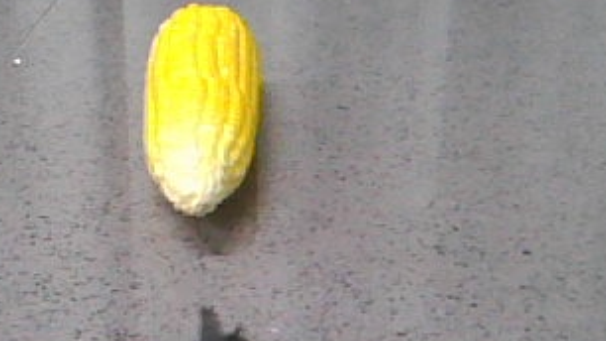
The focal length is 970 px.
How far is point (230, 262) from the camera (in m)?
0.335
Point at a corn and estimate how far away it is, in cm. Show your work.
Location: (204, 104)
Edges: (145, 108), (262, 113)
Span in pixels = sqrt((262 - 145)^2 + (113 - 108)^2) = 117 px
Real span: about 4.7 cm
Distance from the camera = focal length * real span / span in pixels = 970 * 4.7 / 117 = 39.0 cm
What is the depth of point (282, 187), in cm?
39.1
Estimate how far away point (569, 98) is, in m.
0.480
